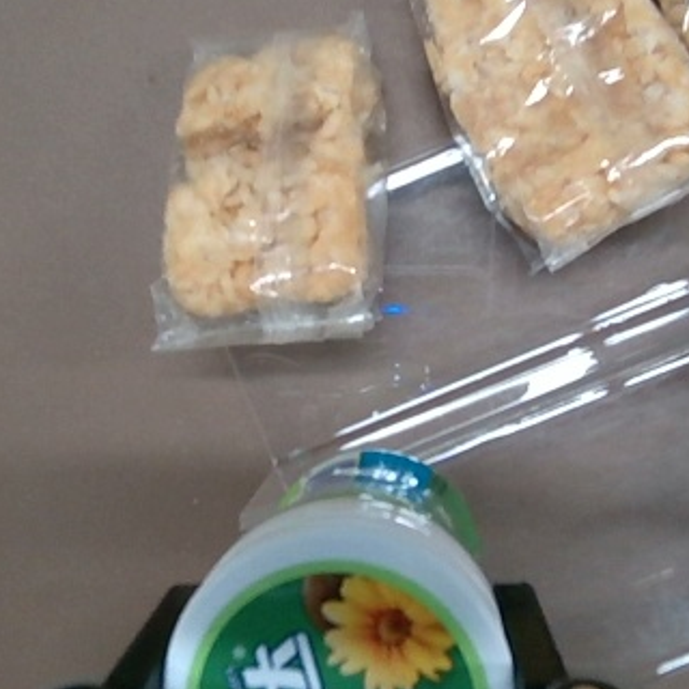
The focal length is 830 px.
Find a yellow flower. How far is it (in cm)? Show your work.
Pixel: (388, 640)
Edges: (339, 599), (421, 675)
Apparent size = sqrt((421 - 339)^2 + (675 - 599)^2) = 112 px
Real size: about 1.7 cm
Depth = focal length * real size / apparent size = 830 * 1.7 / 112 = 12.6 cm
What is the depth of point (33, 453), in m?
0.30
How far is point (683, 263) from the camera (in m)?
0.29
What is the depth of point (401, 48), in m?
0.29
